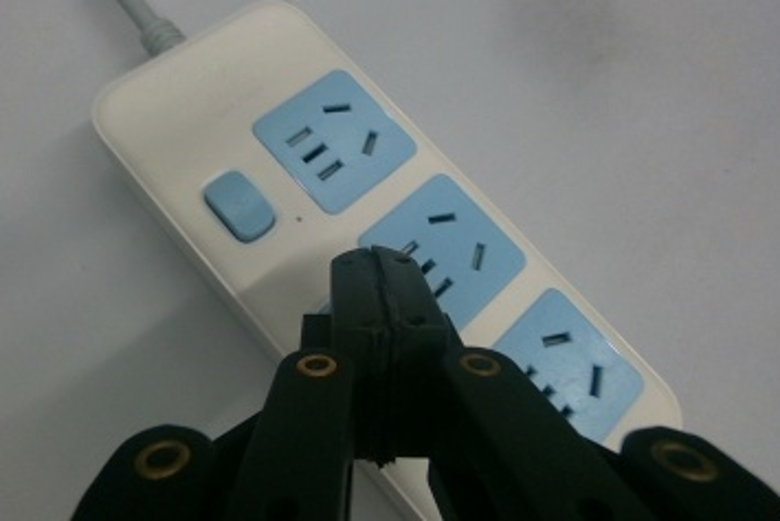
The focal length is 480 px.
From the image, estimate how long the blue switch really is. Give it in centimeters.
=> Lengthwise, the blue switch comes in at around 1.8 cm.
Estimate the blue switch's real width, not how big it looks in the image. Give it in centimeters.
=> Width-wise, the blue switch comes in at 1.2 cm.
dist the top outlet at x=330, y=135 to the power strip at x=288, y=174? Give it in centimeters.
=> Going straight from the top outlet at x=330, y=135 to the power strip at x=288, y=174 covers 1.7 cm.
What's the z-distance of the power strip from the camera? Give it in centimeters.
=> Relative to the camera, the power strip sits at a depth of 12.4 cm.
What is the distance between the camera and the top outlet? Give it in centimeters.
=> The scene depth at the top outlet is 12.9 cm.
